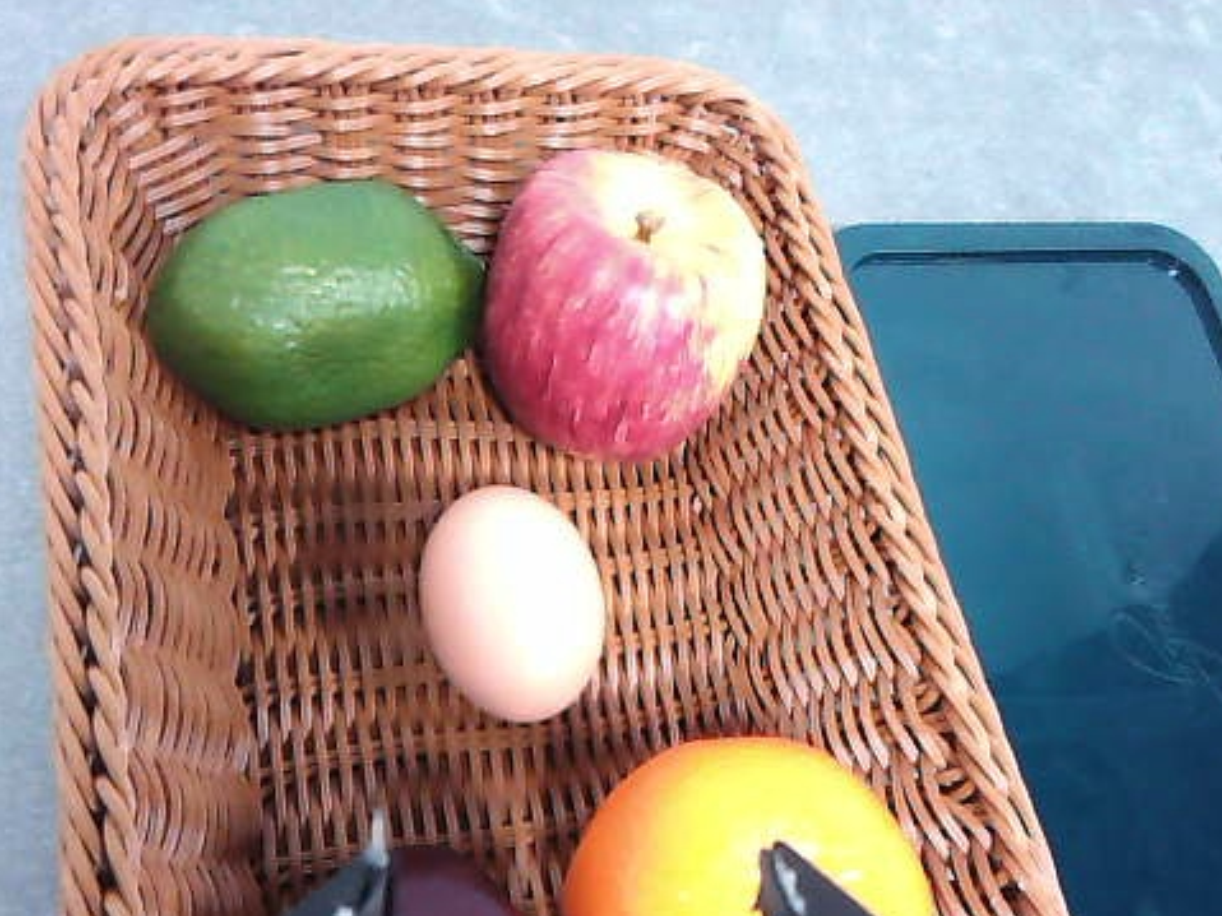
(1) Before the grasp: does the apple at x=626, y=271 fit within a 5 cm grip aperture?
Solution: no
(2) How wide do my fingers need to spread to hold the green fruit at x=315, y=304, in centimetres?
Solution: 5.4 cm
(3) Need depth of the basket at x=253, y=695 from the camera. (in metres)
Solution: Maybe 0.280 m.
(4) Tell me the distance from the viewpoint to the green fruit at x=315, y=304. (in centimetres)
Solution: I'd say 26.8 cm.
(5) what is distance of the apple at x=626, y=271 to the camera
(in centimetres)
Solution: Depth: 26.9 cm.
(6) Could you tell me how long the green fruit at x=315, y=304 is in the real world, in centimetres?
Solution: 8.1 cm, roughly.
